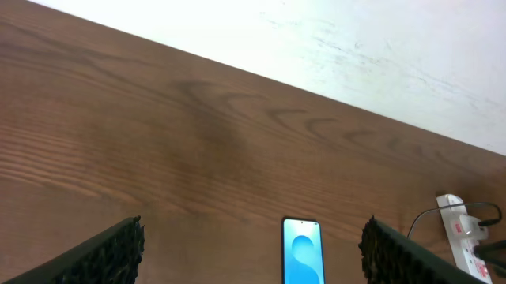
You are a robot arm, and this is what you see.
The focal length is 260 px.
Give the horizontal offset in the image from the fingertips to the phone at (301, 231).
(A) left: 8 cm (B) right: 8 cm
B

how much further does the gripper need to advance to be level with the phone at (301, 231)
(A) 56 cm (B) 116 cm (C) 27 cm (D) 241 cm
C

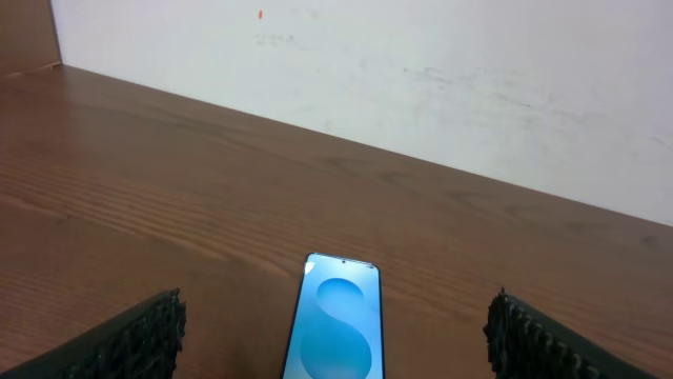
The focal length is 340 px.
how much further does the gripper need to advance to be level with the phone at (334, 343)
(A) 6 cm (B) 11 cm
B

